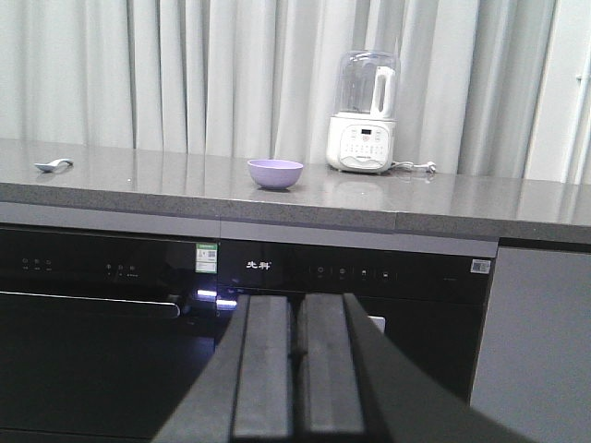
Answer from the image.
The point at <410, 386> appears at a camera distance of 76 millimeters.
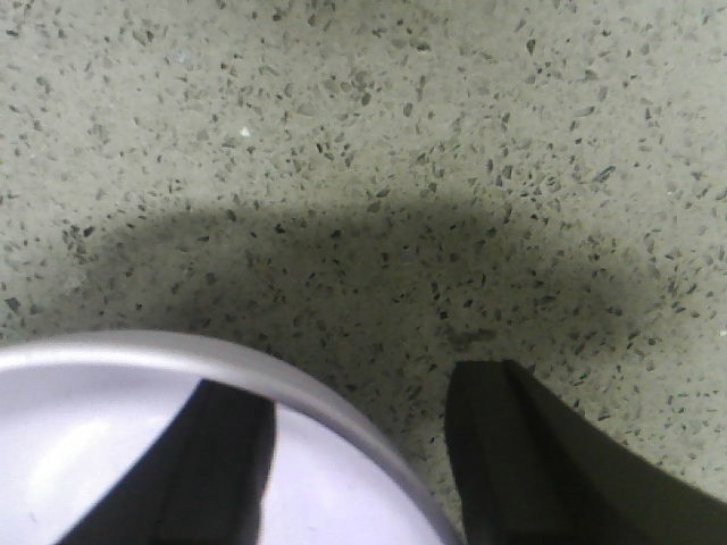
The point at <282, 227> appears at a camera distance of 139 millimeters.
